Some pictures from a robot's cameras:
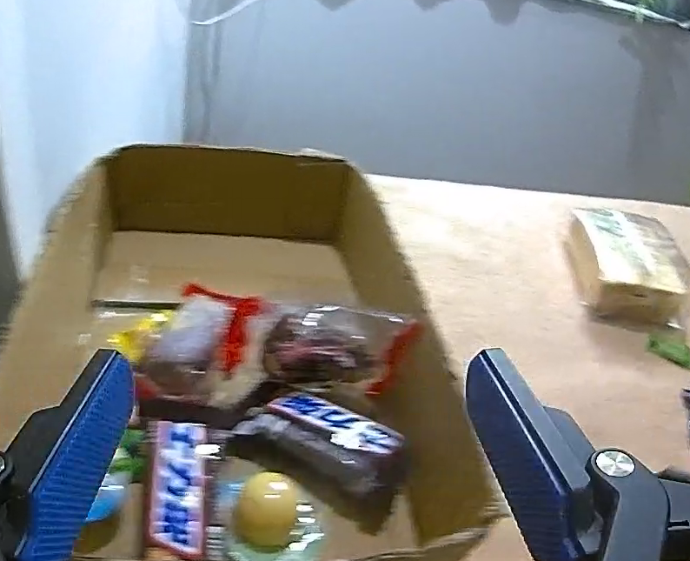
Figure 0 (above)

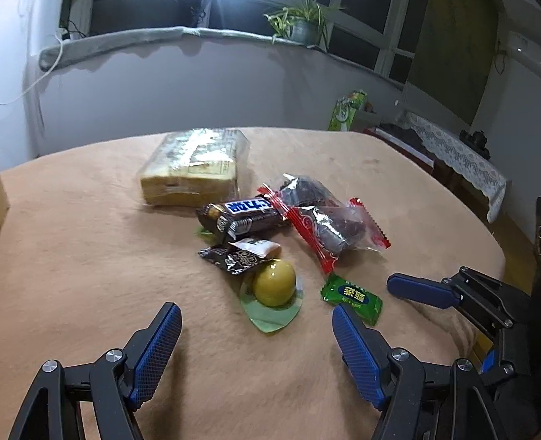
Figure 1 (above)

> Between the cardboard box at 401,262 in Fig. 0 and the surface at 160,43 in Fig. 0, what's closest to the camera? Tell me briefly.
The cardboard box at 401,262 in Fig. 0, I think.
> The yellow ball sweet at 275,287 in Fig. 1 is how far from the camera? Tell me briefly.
5.5 in from the camera.
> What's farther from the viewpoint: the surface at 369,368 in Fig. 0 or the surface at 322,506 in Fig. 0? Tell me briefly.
The surface at 369,368 in Fig. 0 is the more distant one.
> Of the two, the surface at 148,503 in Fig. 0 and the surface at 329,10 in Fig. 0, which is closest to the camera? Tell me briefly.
The surface at 148,503 in Fig. 0 is the nearer one.
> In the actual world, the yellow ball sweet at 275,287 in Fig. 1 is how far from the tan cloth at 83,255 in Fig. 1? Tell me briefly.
Looks like 5.4 in.
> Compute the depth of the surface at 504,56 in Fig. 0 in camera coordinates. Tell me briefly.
About 32.3 in from the camera.
